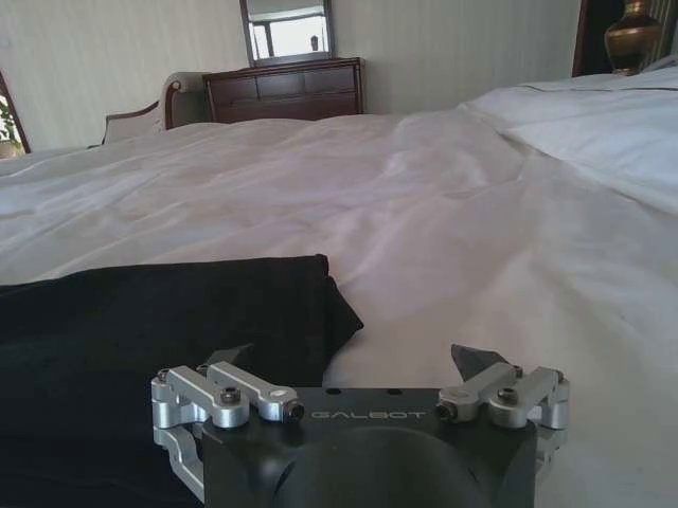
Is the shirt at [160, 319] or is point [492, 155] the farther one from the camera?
That would be point [492, 155].
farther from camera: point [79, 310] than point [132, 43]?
No.
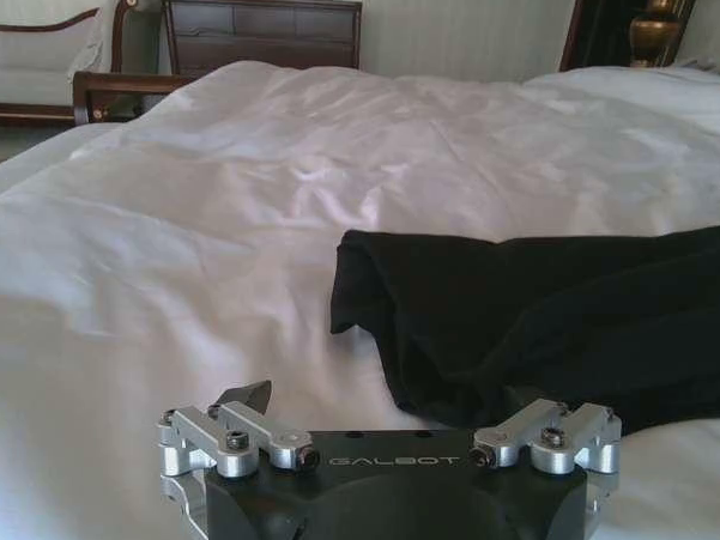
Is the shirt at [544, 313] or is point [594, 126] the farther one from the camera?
That would be point [594, 126].
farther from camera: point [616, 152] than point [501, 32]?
No.
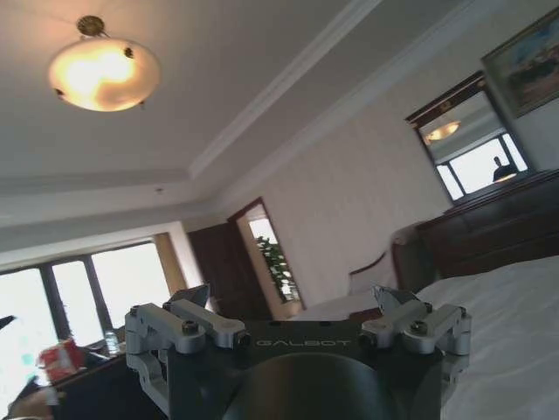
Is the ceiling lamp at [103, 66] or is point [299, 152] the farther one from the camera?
That would be point [299, 152].
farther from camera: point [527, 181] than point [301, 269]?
No.
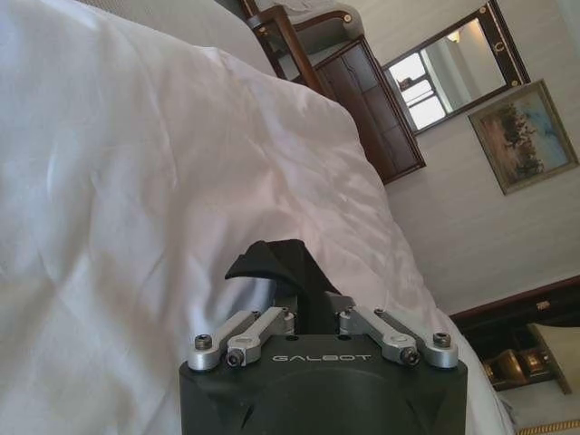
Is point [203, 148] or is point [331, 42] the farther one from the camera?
That would be point [331, 42].
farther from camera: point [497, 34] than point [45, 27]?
Yes.
